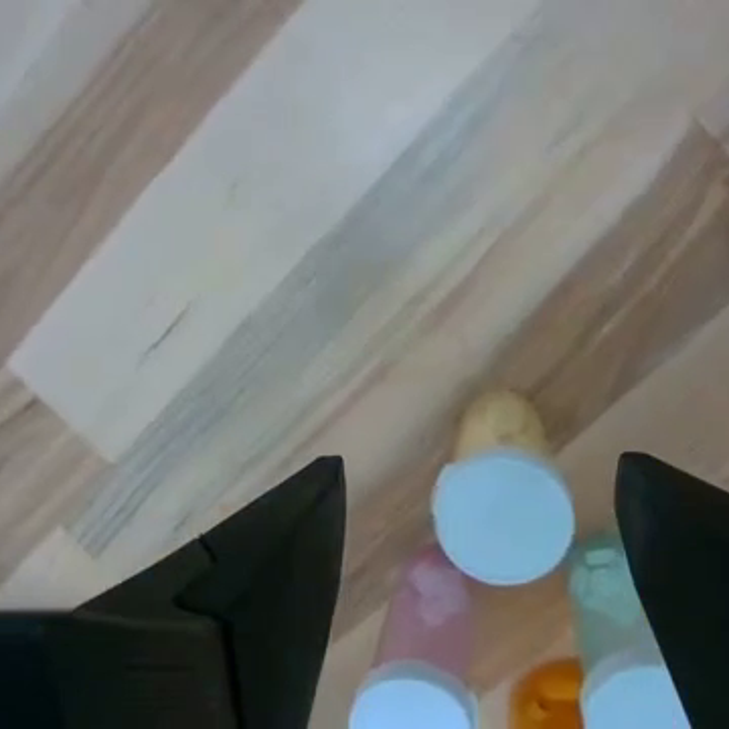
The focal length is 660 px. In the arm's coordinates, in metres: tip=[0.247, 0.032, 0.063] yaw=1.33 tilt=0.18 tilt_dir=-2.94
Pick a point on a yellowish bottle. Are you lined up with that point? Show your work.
Yellowish bottle: at (503, 503)
Where the gripper would land: (479, 458)
Offset right in the image: about 0.004 m
Offset up in the image: about -0.008 m
Image right, in the arm's axes = (cos(yaw), sin(yaw)) = (cos(1.33), sin(1.33)) = (0.238, 0.971)
Image up, in the arm's axes = (-sin(yaw), cos(yaw)) = (-0.971, 0.238)
Move = offset right * image right + offset up * image up = 0.004 * (0.238, 0.971) + (-0.008) * (-0.971, 0.238) = (0.009, 0.002) m
Goal = tip + move = (0.247, 0.032) + (0.009, 0.002) = (0.256, 0.034) m
Distance to move = sqrt(0.009^2 + 0.002^2) = 0.009 m
Lined up (within 0.02 m)? 0.009 < 0.02, so yes
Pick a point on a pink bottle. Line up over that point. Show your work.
Pink bottle: at (418, 653)
Where the gripper would land: (479, 458)
Offset right in the image: about -0.013 m
Offset up in the image: about -0.048 m
Image right, in the arm's axes = (cos(yaw), sin(yaw)) = (cos(1.33), sin(1.33)) = (0.238, 0.971)
Image up, in the arm's axes = (-sin(yaw), cos(yaw)) = (-0.971, 0.238)
Move = offset right * image right + offset up * image up = -0.013 * (0.238, 0.971) + (-0.048) * (-0.971, 0.238) = (0.044, -0.024) m
Goal = tip + move = (0.247, 0.032) + (0.044, -0.024) = (0.291, 0.008) m
Distance to move = sqrt(0.044^2 + (-0.024)^2) = 0.050 m
Lined up before the move (within 0.02 m)? 0.050 >= 0.02, so no
